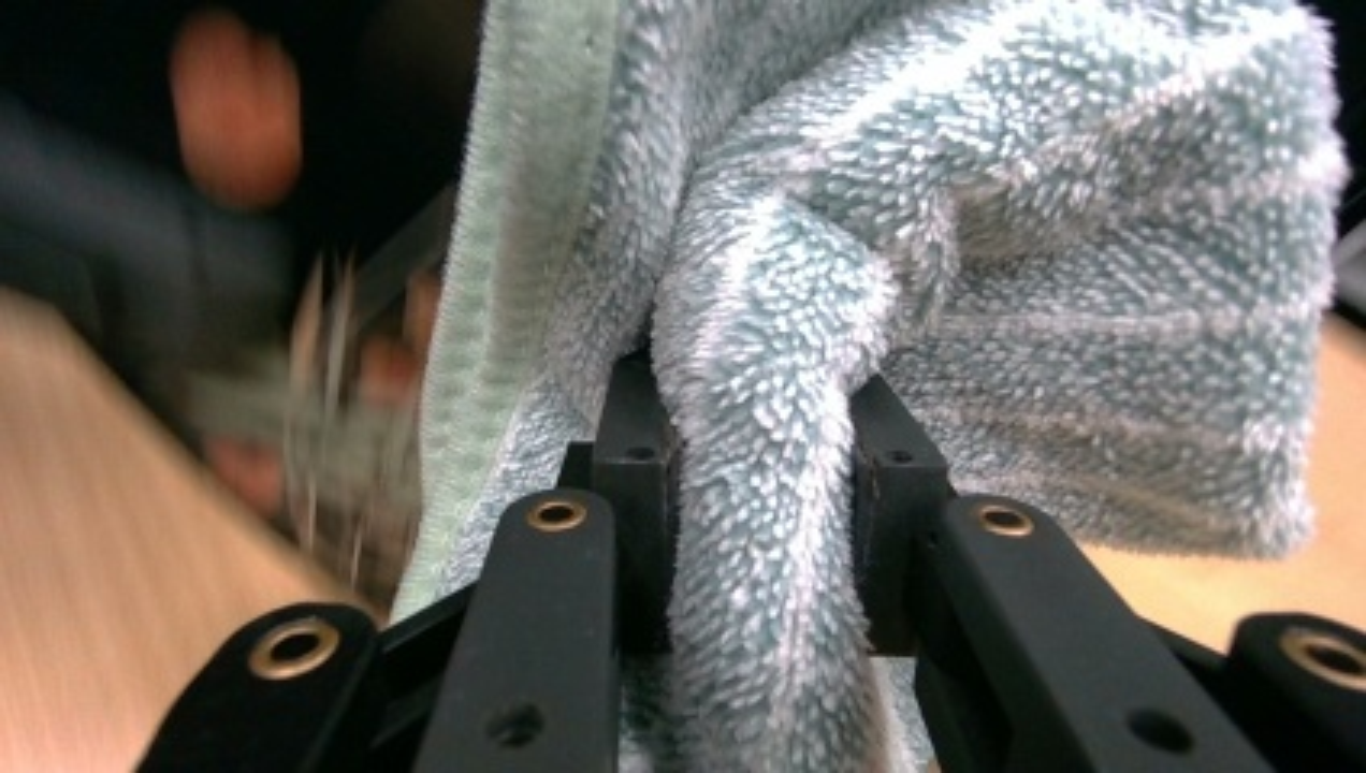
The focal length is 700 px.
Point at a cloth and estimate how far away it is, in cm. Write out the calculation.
Position in the image: (903, 243)
Opposite edges: (426, 386), (1312, 386)
Size in the image = 1312 - 426 = 886 px
Physical size ≈ 11.3 cm
Distance = focal length × physical size / size in the image = 700 × 11.3 / 886 = 8.9 cm
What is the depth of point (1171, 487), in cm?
9.3
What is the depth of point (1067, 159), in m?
0.081
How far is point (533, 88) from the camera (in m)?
0.075
